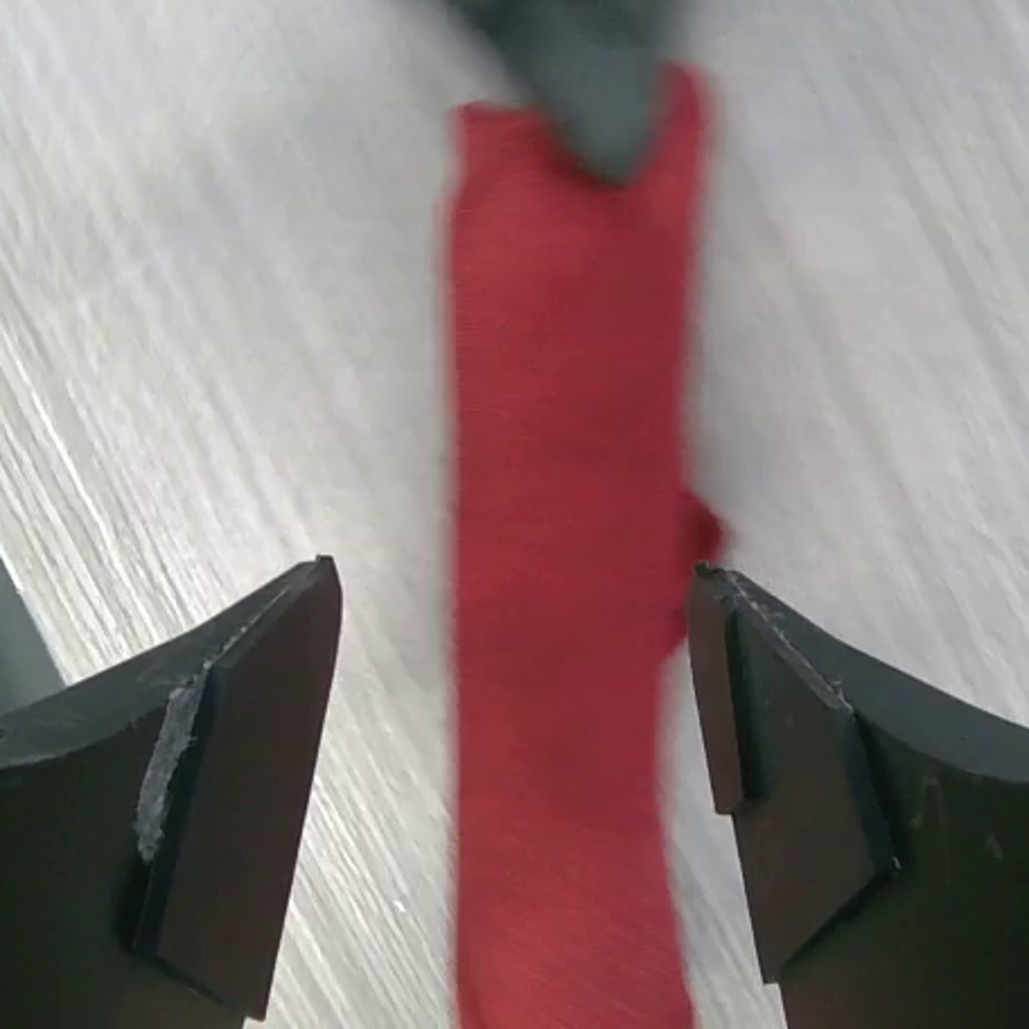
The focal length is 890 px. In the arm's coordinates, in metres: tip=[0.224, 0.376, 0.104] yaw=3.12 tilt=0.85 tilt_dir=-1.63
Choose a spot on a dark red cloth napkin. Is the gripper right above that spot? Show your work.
Dark red cloth napkin: at (585, 531)
Going straight down, the gripper lands at: (508, 557)
Gap right in the image ≈ 0.018 m
Gap up in the image ≈ 0.005 m
Image right, in the arm's axes = (cos(yaw), sin(yaw)) = (cos(3.12), sin(3.12)) = (-1.000, 0.022)
Image up, in the arm's axes = (-sin(yaw), cos(yaw)) = (-0.022, -1.000)
Move = gap right × image right + gap up × image up = 0.018 × (-1.000, 0.022) + 0.005 × (-0.022, -1.000) = (-0.018, -0.005) m
Target = tip + move = (0.224, 0.376) + (-0.018, -0.005) = (0.206, 0.371) m
Length of the move = √((-0.018)² + (-0.005)²) = 0.019 m
Lined up (within 0.02 m)? 0.019 < 0.02, so yes
